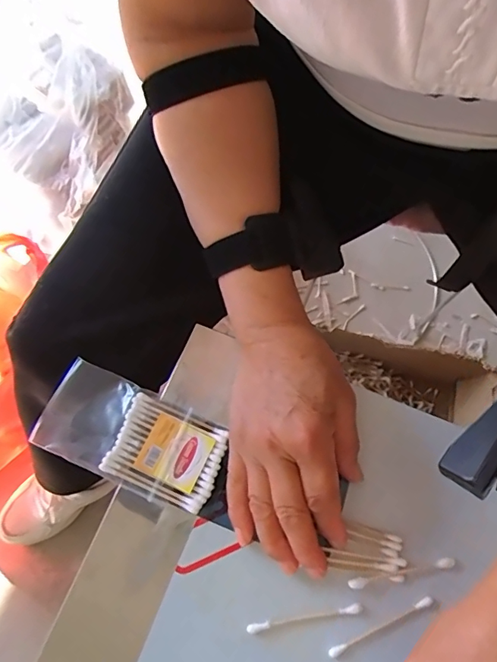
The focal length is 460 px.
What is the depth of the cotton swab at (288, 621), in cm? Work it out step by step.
Endpoints: (246, 630), (362, 607)
Physical size ≈ 7.4 cm
Size in the image = √((362 − 246)² + (630 − 607)²) = 118 px
Distance = focal length × physical size / size in the image = 460 × 7.4 / 118 = 28.8 cm
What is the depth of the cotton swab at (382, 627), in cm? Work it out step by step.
Endpoints: (328, 656), (434, 599)
Physical size ≈ 7.5 cm
Size in the image = √((434 − 328)² + (656 − 599)²) = 120 px
Distance = focal length × physical size / size in the image = 460 × 7.5 / 120 = 28.8 cm
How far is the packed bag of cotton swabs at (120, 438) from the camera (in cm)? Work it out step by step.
Endpoints: (38, 417), (225, 505)
Physical size ≈ 14.4 cm
Size in the image = √((225 − 38)² + (505 − 417)²) = 207 px
Distance = focal length × physical size / size in the image = 460 × 14.4 / 207 = 32.0 cm
